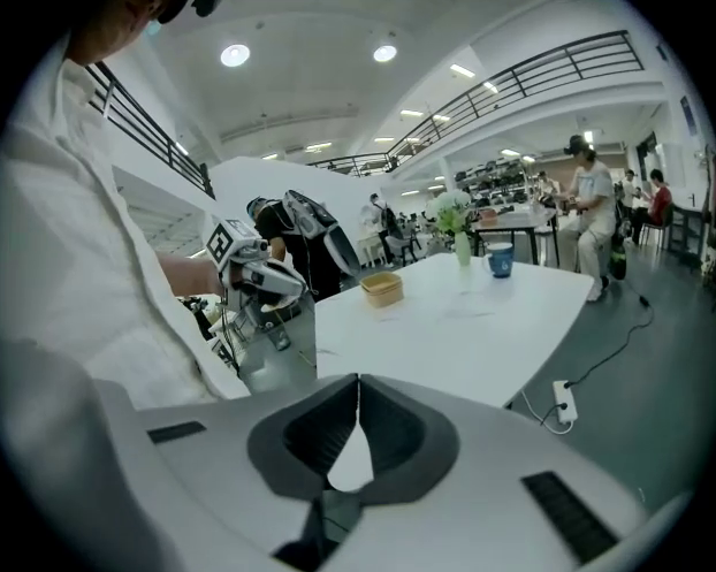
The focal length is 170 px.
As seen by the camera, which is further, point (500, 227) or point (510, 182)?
point (510, 182)

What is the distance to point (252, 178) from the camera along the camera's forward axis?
3140 millimetres

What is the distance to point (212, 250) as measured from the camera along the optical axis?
9.52 inches

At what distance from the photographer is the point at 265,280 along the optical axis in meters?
0.260

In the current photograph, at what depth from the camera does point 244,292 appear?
27.1cm

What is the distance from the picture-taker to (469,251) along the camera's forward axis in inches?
23.28

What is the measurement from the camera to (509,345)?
22.6 cm

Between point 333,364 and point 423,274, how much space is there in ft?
1.676

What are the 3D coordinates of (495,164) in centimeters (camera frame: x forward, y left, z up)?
(266.4, -294.5, 265.7)

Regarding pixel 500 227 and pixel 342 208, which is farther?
pixel 342 208

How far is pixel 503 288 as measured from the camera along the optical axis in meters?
0.379

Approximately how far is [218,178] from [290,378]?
4.311m

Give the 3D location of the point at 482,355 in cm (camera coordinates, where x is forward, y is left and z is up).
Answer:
(23.7, -20.7, -11.5)

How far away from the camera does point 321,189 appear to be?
3745mm

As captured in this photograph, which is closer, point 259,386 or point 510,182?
point 259,386

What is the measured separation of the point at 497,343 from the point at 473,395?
0.116 m

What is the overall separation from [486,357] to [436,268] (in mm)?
511
